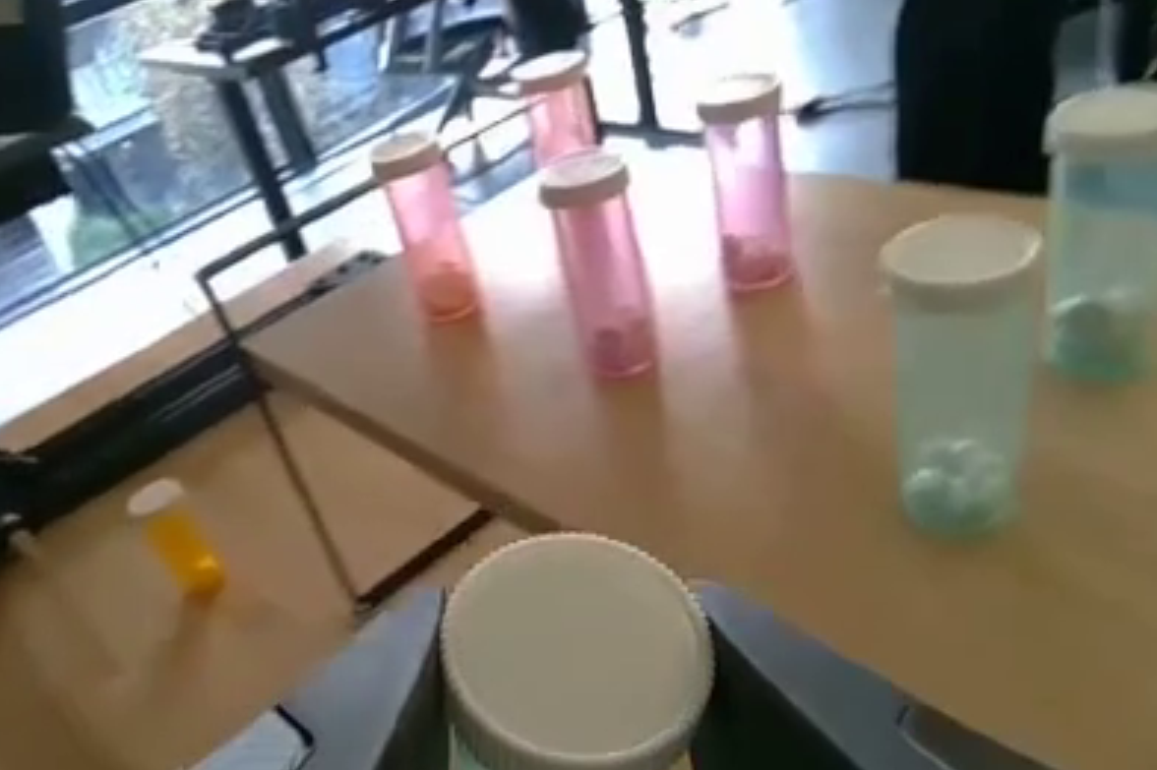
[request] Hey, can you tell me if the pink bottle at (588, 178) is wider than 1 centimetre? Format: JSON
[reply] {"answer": true}
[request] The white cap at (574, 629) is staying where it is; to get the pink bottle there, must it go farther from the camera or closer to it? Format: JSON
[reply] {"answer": "closer"}
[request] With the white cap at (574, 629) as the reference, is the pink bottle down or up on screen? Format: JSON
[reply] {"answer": "up"}
